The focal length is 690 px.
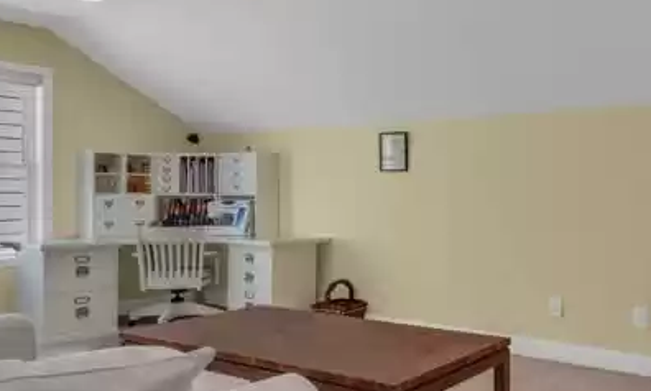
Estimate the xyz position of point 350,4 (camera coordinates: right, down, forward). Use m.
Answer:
(0.16, -1.13, 4.01)

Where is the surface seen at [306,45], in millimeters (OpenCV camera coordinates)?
(-110, -1008, 4616)

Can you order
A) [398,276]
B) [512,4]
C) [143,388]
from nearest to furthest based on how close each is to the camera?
[143,388], [512,4], [398,276]

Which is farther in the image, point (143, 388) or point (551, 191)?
point (551, 191)

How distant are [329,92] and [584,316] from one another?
2377 mm

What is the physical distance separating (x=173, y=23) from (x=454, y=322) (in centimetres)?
288

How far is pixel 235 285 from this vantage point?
5810 mm

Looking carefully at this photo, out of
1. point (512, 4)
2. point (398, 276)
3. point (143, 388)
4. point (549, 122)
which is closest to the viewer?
point (143, 388)

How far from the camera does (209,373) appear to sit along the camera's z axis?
2.68 metres

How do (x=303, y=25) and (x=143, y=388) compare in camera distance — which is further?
(x=303, y=25)

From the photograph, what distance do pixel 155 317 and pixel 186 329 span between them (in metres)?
2.87

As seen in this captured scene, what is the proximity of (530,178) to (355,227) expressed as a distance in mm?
1575

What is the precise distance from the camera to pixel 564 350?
4244 millimetres

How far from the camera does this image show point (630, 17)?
129 inches

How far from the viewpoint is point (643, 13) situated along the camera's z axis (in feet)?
10.5

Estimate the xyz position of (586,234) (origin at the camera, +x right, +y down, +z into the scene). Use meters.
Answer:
(1.62, 0.25, 4.12)

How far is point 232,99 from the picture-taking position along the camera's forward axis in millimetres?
5789

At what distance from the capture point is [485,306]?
15.3ft

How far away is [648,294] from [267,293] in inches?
110

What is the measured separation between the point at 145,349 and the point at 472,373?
1.37 m

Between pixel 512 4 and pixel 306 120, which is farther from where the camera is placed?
pixel 306 120

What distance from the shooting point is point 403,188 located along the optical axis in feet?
16.7

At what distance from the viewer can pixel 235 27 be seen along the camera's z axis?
4.76m
